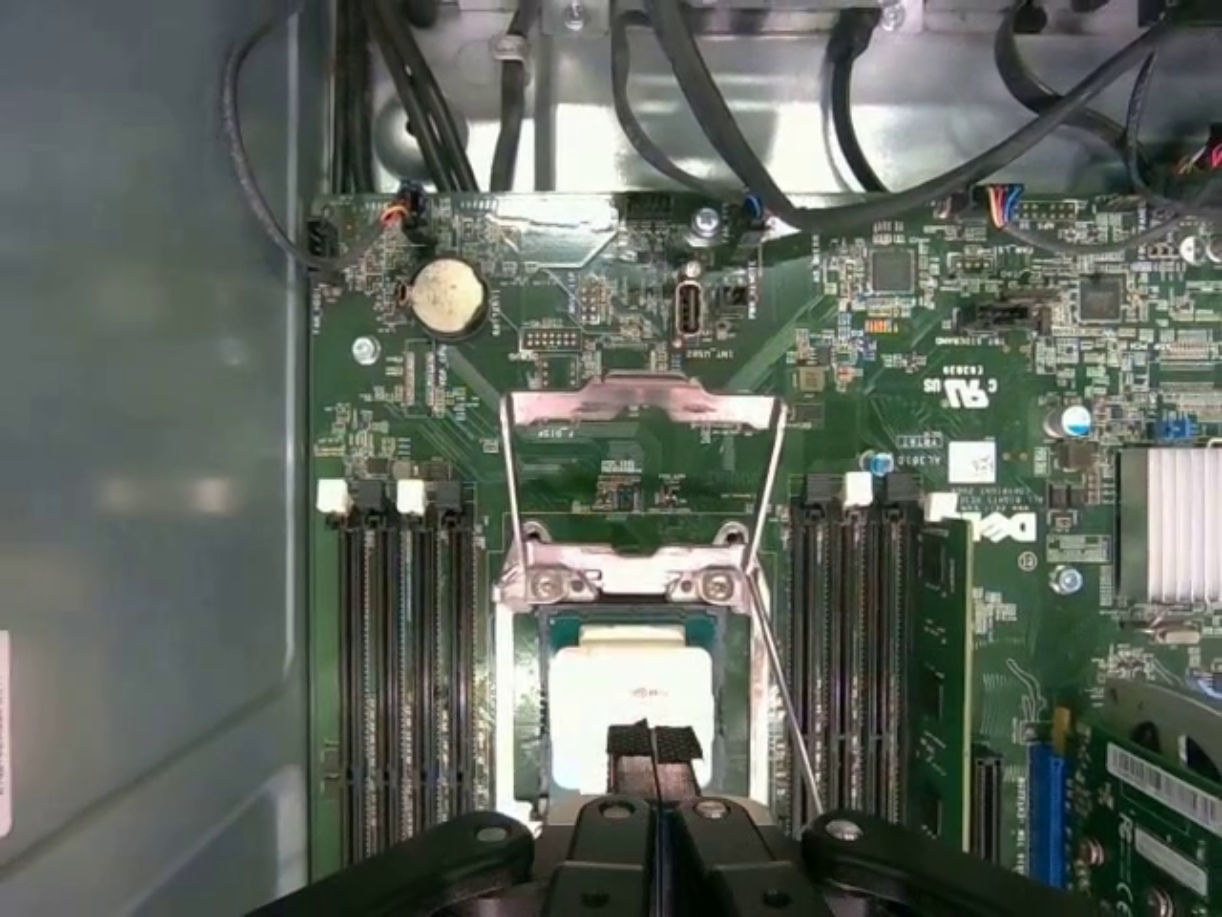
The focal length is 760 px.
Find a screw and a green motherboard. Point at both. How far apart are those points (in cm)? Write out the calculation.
Screw: pixel (367, 348), depth ≈ 21.3 cm
Green motherboard: pixel (948, 381), depth ≈ 21.2 cm
Difference in the image plane ≈ 16.4 cm
Depth difference = 21.3 - 21.2 = 0.1 cm
Straight-line distance = √(difference in the image plane² + depth difference²) = √(16.4² + 0.1²) = 16.4 cm
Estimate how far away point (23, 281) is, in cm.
11.5
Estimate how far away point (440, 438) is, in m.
0.21
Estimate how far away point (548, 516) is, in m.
0.21
